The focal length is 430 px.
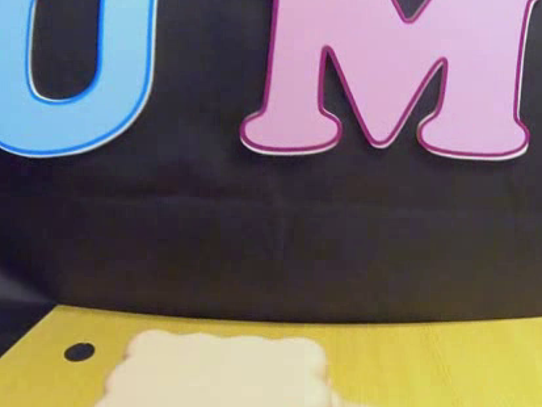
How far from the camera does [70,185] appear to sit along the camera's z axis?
571mm

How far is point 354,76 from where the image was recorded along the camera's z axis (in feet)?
1.53

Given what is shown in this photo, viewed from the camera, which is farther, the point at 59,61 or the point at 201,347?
the point at 59,61

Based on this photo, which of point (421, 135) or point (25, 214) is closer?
point (421, 135)

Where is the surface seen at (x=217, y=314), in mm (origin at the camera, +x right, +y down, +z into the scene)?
(-94, 199, 659)

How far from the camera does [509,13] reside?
411 mm

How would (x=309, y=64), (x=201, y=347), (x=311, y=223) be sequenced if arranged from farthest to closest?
(x=311, y=223), (x=309, y=64), (x=201, y=347)

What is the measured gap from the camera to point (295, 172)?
0.53 m

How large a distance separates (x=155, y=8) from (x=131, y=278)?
1.476ft

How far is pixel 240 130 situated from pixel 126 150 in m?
0.16

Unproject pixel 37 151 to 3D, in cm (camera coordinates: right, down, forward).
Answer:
(-34.7, -8.9, 54.3)

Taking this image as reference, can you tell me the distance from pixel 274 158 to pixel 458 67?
10.17 inches

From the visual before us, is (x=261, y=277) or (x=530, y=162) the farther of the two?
(x=261, y=277)

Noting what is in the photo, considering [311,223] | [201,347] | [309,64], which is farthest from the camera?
[311,223]

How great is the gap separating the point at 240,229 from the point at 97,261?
0.26m

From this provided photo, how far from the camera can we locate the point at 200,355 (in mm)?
382

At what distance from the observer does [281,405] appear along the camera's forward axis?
30.9 cm

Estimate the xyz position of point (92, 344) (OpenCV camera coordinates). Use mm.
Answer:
(-318, 253, 634)

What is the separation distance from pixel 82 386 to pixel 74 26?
1.813 ft

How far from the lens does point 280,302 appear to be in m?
0.63

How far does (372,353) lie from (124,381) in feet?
1.27

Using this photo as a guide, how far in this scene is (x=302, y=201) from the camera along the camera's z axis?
21.43 inches

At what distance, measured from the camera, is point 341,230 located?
0.56 m
